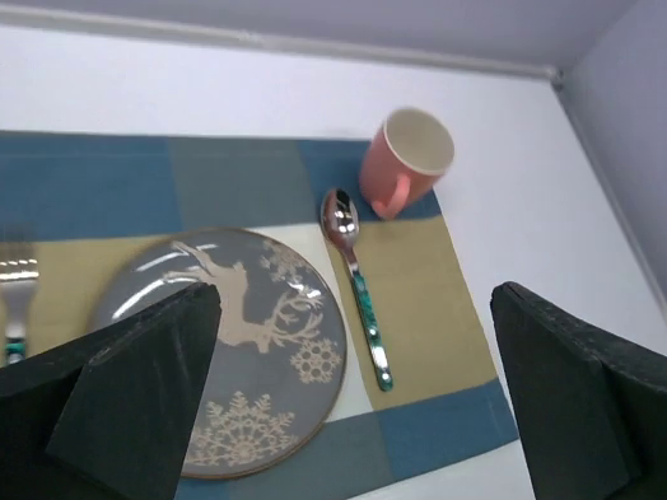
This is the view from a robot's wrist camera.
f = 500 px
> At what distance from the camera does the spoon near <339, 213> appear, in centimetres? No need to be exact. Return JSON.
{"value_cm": 51}
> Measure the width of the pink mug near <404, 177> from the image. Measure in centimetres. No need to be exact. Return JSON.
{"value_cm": 8}
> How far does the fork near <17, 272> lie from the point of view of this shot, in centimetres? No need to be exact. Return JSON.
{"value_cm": 39}
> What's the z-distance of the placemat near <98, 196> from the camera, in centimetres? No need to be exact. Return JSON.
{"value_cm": 45}
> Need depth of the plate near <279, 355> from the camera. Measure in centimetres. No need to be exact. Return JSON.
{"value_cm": 44}
